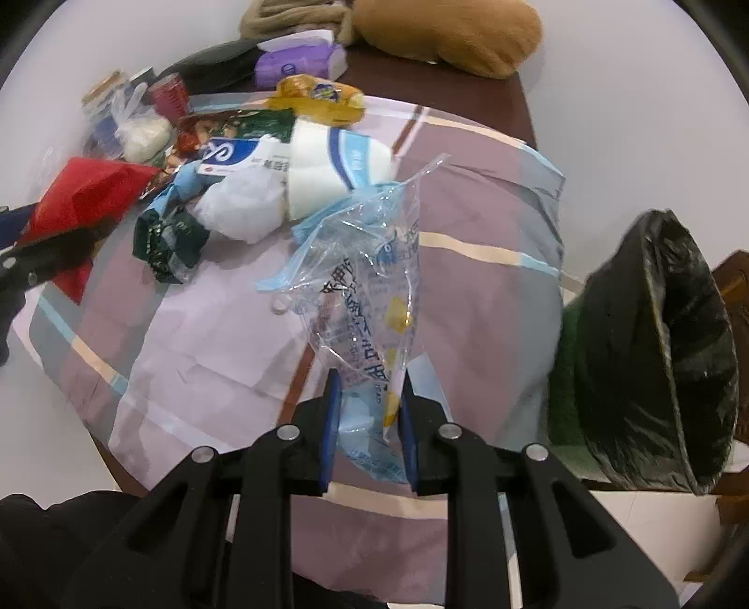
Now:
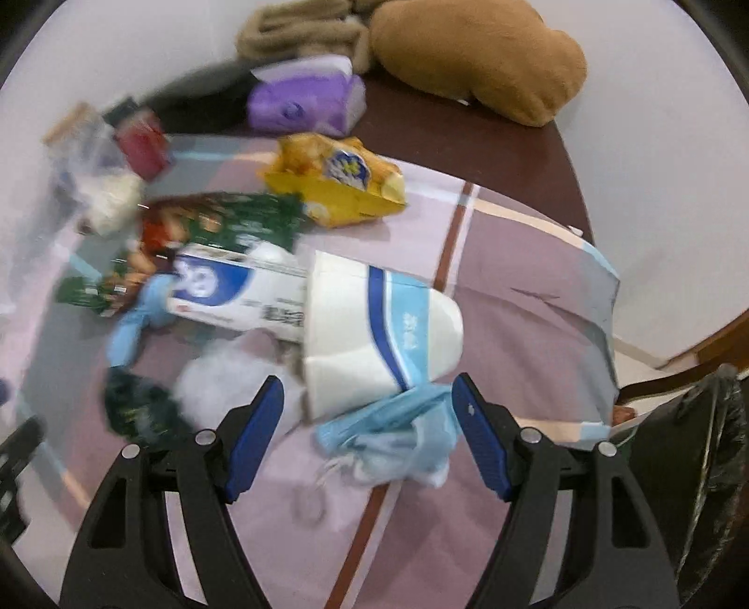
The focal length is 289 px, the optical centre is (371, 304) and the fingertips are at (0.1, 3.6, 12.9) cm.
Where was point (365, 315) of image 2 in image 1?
[327, 149]
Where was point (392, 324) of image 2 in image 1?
[345, 155]
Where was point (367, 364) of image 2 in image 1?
[327, 174]
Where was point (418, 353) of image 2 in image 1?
[363, 171]
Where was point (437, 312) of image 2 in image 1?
[376, 148]
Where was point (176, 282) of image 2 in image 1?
[204, 157]
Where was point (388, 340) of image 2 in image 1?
[341, 163]
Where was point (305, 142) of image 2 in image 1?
[296, 79]
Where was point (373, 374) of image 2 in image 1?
[331, 181]
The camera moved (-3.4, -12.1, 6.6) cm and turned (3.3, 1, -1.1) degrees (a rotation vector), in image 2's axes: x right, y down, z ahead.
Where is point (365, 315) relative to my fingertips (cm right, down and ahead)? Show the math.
Same point in image 1: (327, 149)
Lens distortion: too large to triangulate
Estimated depth ~ 14.8 cm
Right of the camera = (x - centre x) * depth / focal length = (365 - 371) * 14.8 / 289 = -0.3 cm
Down from the camera = (y - centre y) * depth / focal length = (315 - 304) * 14.8 / 289 = 0.6 cm
Offset = (right, down, depth) - fingertips = (-0.3, 0.6, 14.8) - (0.1, 3.6, 12.9) = (-0.4, -3.0, 1.9) cm
If I closed now, would that point be between the fingertips? no
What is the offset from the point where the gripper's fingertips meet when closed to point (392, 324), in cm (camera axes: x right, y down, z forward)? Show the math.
Same point in image 1: (345, 155)
Lens distortion: too large to triangulate
Estimated depth ~ 15.3 cm
Right of the camera = (x - centre x) * depth / focal length = (392 - 371) * 15.3 / 289 = 1.1 cm
Down from the camera = (y - centre y) * depth / focal length = (324 - 304) * 15.3 / 289 = 1.1 cm
Offset = (right, down, depth) - fingertips = (1.1, 1.1, 15.3) - (0.1, 3.6, 12.9) = (1.0, -2.5, 2.4) cm
If I closed now, would that point be between the fingertips? no
